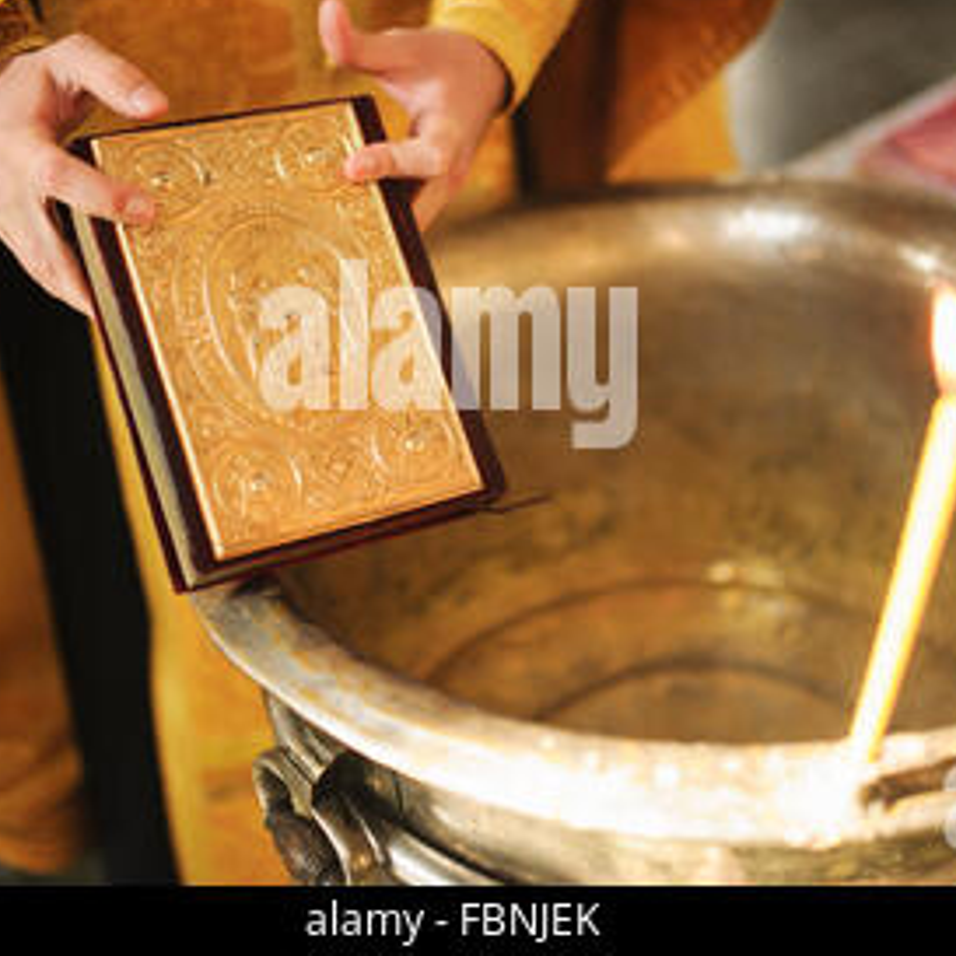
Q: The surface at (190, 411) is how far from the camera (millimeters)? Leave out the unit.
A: 834
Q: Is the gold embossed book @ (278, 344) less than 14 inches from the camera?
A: Nope
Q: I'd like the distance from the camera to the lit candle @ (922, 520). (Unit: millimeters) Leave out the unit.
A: 679
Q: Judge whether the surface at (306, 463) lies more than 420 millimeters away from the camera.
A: Yep
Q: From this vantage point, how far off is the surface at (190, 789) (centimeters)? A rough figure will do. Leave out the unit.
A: 130
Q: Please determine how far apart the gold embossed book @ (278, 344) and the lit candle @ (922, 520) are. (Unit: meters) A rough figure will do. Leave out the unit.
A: 0.30
